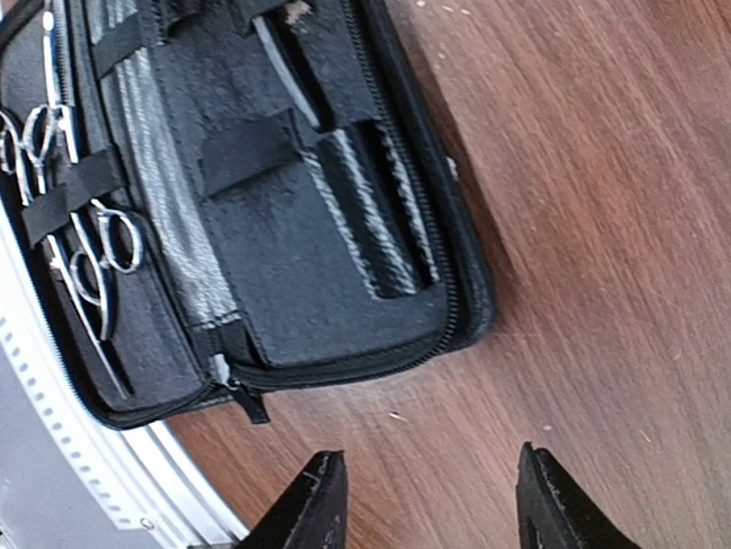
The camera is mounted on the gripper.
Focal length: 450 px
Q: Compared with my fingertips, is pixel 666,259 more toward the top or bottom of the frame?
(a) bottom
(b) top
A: b
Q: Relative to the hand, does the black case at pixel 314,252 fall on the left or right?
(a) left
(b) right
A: a
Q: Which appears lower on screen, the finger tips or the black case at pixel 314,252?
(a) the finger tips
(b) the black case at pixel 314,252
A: a
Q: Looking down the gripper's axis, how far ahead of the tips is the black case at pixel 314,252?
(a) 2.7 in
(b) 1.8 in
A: a
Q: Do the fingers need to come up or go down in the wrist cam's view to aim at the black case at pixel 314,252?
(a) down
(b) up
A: b
